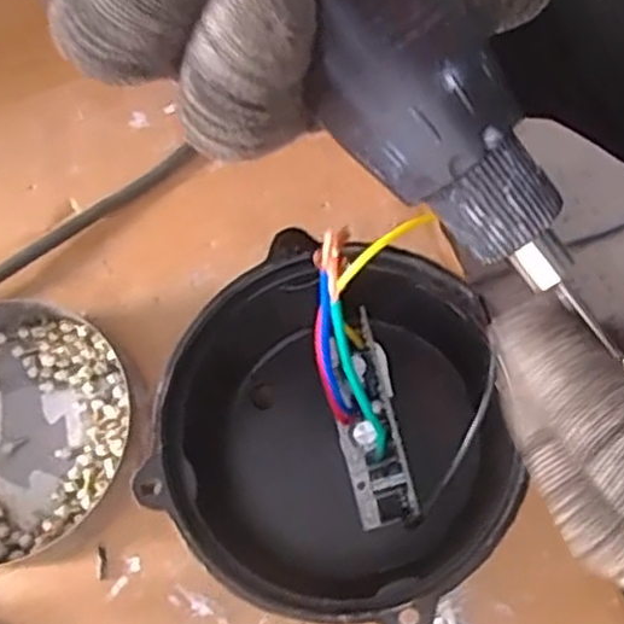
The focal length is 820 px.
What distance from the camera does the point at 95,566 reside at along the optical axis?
0.354m

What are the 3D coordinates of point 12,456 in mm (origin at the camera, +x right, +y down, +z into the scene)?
(-125, 61, 371)

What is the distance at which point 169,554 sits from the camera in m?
0.352

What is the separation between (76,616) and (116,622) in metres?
0.017

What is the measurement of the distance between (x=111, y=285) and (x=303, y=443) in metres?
0.122

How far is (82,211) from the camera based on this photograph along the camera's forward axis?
402mm

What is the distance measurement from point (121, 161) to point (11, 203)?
57mm

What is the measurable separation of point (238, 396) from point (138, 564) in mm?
80

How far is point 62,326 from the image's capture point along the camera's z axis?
37.7 cm

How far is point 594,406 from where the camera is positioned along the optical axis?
165mm

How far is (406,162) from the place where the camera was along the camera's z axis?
166 mm

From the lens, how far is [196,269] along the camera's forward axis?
0.390 meters

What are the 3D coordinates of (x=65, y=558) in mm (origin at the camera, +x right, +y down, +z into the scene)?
(-99, 100, 356)

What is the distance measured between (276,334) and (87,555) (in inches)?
4.67

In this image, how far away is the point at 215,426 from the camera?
344 millimetres

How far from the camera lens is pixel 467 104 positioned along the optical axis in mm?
160

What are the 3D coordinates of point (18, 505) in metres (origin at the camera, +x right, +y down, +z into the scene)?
(-0.119, 0.079, 0.362)

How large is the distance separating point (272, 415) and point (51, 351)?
0.345 ft
